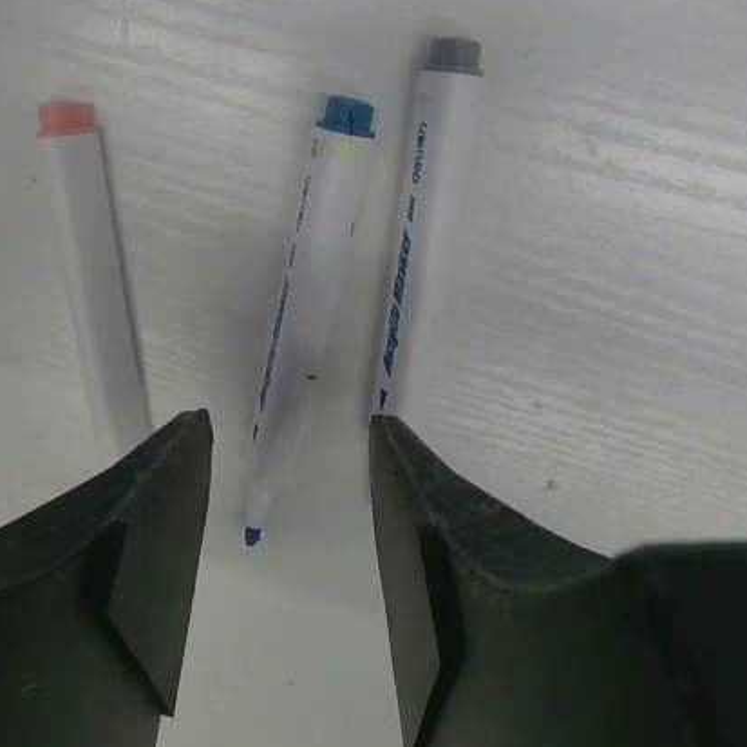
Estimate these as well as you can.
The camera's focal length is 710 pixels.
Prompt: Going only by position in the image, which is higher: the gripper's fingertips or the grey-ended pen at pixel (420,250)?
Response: the grey-ended pen at pixel (420,250)

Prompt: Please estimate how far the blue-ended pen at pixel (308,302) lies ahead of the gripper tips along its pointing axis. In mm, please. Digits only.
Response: 30

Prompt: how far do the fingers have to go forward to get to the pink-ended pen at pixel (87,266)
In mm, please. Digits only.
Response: 34

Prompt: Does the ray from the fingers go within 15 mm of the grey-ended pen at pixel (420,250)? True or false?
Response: false

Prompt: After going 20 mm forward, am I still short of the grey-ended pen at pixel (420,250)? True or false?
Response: true

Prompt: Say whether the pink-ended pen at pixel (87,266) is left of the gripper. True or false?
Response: true

